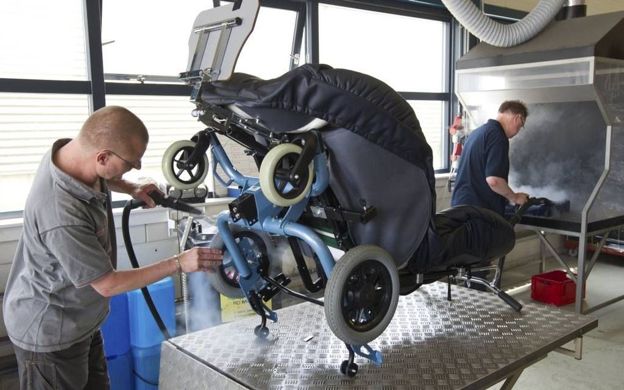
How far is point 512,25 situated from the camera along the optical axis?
4117 millimetres

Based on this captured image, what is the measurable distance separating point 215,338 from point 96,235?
30.5 inches

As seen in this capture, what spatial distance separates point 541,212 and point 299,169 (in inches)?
131

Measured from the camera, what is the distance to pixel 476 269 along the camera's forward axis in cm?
262

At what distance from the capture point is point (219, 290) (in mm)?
2299

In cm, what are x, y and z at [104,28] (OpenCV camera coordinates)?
(-138, -111, 362)

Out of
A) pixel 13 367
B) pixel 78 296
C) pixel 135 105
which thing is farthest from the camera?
pixel 135 105

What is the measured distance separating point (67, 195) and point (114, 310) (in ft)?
4.97

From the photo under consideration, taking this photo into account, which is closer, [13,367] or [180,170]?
[180,170]

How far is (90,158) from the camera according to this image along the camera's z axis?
1787 mm

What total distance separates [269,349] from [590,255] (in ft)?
18.2

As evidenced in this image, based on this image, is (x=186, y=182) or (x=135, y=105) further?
(x=135, y=105)

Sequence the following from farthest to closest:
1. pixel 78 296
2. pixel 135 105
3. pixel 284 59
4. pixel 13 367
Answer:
pixel 284 59 → pixel 135 105 → pixel 13 367 → pixel 78 296

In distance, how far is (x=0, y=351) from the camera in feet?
9.95

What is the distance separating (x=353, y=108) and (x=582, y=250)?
3.04m

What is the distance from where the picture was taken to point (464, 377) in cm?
193

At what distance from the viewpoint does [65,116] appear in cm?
350

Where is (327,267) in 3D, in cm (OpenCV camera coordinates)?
(5, 24, 178)

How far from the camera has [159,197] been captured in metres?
2.23

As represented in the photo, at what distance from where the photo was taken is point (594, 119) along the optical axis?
4414 millimetres

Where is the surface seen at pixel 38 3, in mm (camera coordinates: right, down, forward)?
(-1685, -1183, 3352)

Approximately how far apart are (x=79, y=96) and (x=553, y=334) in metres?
3.08
